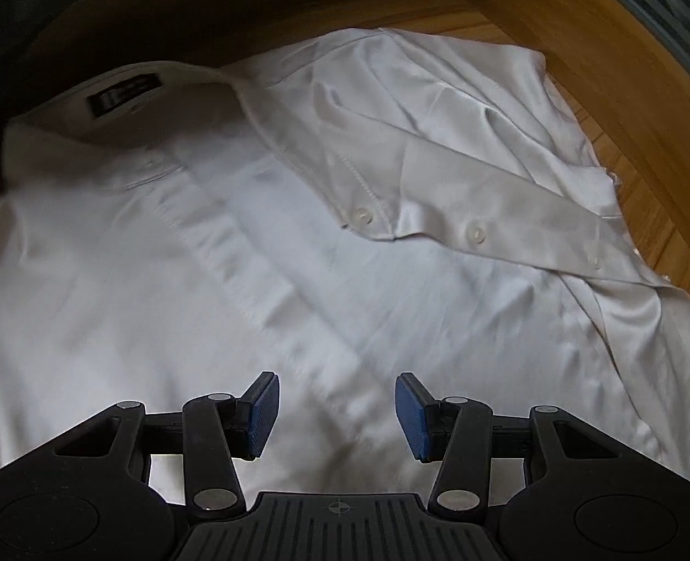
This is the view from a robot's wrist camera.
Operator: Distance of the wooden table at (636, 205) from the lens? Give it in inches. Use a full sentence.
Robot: The wooden table at (636, 205) appears at a camera distance of 12.9 in.
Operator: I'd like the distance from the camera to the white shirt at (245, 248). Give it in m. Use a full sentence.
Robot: In camera coordinates, the white shirt at (245, 248) has a depth of 0.229 m.
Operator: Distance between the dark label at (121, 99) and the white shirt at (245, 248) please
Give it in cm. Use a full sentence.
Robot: The vector from the dark label at (121, 99) to the white shirt at (245, 248) has a length of 15.0 cm.
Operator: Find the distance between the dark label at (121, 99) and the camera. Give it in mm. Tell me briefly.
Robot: The depth of the dark label at (121, 99) is 243 mm.
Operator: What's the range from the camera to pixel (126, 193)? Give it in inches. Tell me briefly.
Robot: The distance between the lens and pixel (126, 193) is 8.9 in.
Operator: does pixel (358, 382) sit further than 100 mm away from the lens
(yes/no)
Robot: yes
